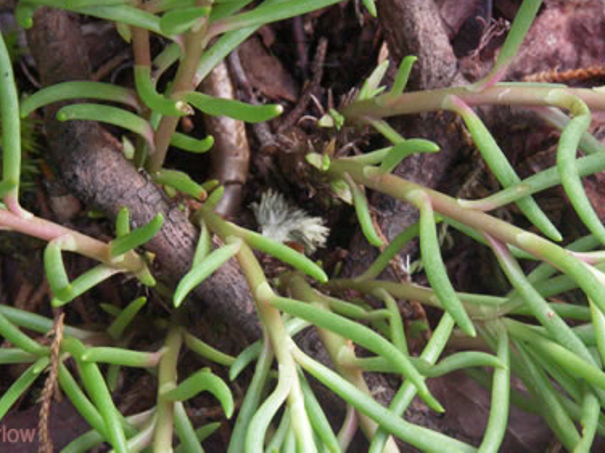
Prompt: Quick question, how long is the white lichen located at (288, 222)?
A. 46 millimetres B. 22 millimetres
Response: B

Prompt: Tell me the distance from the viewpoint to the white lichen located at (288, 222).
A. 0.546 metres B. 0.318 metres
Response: B

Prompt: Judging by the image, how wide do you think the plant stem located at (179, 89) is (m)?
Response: 0.004 metres

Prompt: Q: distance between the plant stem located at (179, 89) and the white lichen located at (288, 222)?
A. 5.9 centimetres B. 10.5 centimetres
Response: A

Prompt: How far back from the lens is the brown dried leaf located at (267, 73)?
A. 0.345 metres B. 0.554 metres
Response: A

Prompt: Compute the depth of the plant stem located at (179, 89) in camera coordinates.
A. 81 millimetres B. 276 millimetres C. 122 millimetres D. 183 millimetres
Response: B

